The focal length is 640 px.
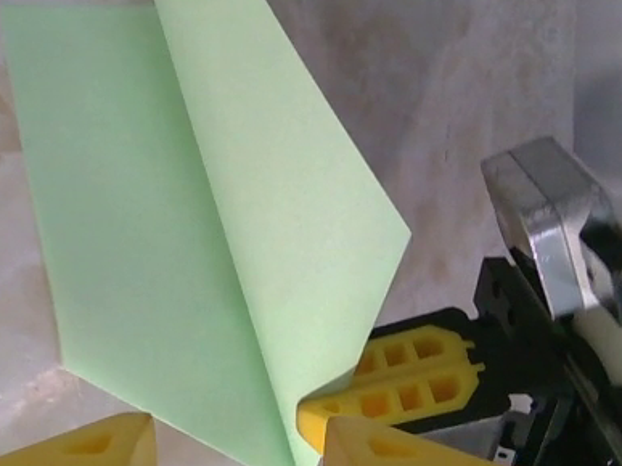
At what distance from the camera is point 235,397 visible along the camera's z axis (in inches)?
8.68

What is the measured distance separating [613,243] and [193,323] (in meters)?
0.12

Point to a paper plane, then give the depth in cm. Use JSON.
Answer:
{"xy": [200, 228], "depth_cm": 20.2}

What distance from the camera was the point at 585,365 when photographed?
0.21m

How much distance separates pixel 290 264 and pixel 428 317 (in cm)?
7.2

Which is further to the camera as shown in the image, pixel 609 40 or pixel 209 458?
pixel 609 40

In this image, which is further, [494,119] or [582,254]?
[494,119]

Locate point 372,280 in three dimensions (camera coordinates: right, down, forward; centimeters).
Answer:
(1.7, 1.4, 19.0)

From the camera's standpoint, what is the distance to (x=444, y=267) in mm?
388

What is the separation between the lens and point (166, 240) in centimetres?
19.1

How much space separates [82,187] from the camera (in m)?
0.16

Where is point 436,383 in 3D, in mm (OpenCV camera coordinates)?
(41, 50, 217)

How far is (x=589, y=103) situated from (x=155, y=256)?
627 mm

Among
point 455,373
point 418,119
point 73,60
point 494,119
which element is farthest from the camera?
point 494,119

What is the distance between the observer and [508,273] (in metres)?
0.25

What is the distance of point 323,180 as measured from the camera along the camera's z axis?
0.570 feet

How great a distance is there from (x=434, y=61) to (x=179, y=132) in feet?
0.66

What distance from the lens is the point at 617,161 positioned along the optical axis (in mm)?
697
